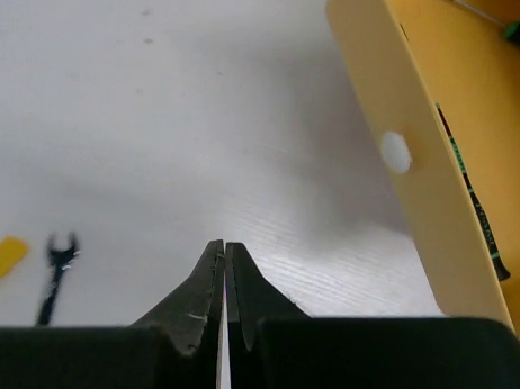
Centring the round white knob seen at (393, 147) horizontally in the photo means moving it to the left.
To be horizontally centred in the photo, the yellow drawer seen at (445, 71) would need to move left.
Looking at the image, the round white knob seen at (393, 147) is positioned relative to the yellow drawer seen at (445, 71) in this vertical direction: down.
